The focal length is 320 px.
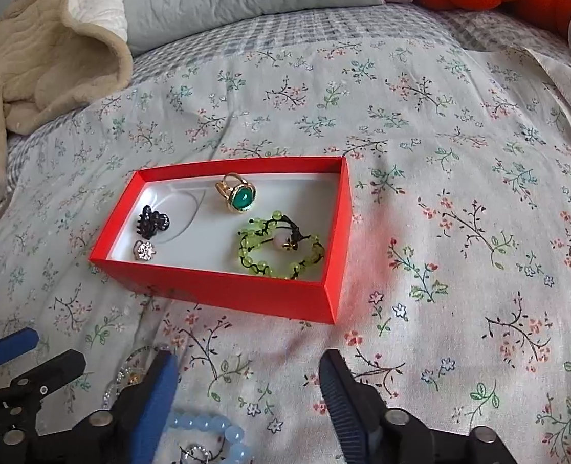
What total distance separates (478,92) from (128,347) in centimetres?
45.6

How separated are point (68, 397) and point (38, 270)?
7.37 inches

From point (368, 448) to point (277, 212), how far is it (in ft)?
0.47

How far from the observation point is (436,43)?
35.2 centimetres

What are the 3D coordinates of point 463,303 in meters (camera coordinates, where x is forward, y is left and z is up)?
(0.178, -0.117, -0.041)

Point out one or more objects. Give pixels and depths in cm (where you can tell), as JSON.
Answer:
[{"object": "small silver ring", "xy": [145, 252]}, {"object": "green bead bracelet", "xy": [278, 246]}, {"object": "light blue bead bracelet", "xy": [204, 453]}, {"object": "black hair clip", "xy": [153, 220], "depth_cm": 22.6}, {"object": "beige fleece garment", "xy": [33, 50], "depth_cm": 60.4}, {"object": "green stone", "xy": [239, 195], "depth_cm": 20.6}]

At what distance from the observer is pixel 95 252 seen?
0.21 meters

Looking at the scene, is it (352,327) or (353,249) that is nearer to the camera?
(352,327)

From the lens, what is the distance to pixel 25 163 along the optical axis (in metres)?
0.53

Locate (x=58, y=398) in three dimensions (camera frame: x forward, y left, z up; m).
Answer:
(0.197, 0.200, -0.143)

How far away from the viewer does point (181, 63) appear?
0.46 metres

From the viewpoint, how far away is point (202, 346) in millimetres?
197

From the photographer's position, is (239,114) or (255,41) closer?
(239,114)

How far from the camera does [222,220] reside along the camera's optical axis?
0.22 m

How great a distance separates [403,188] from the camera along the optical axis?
0.24m

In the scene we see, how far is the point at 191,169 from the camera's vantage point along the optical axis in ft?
0.78

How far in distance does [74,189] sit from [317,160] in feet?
1.25

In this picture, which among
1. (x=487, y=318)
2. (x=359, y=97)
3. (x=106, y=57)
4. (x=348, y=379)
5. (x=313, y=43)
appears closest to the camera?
(x=348, y=379)
